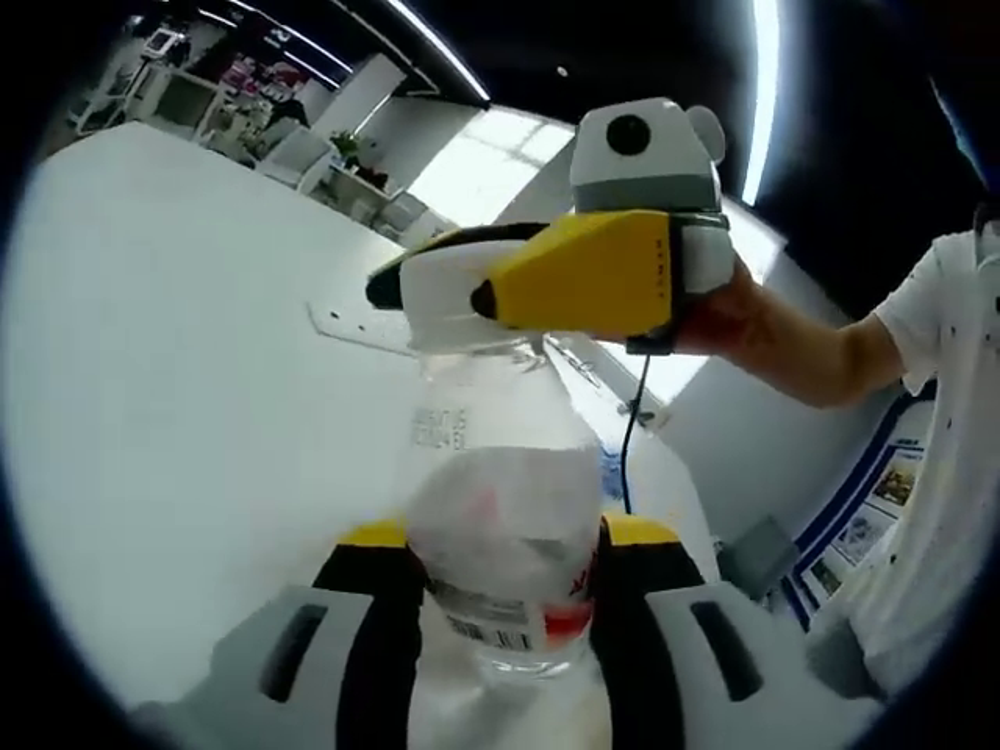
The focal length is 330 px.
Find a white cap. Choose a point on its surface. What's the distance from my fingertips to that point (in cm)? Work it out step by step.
Where the fingertips would meet: at (502, 497), depth ≈ 12.4 cm
White cap: at (439, 280), depth ≈ 6.6 cm
Forward = object depth - fingertip depth = 6.6 - 12.4 = -5.8 cm
Right of the fingertips ≈ -1.2 cm
Down from the fingertips ≈ -6.9 cm
Total distance = sqrt(forward^2 + right^2 + down^2) = sqrt((-5.8)^2 + (-1.2)^2 + (-6.9)^2) = 9.1 cm
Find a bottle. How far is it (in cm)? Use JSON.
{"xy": [502, 461], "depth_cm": 7.0}
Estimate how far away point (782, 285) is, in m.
1.87
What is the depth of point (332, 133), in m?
2.32
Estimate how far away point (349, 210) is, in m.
2.64
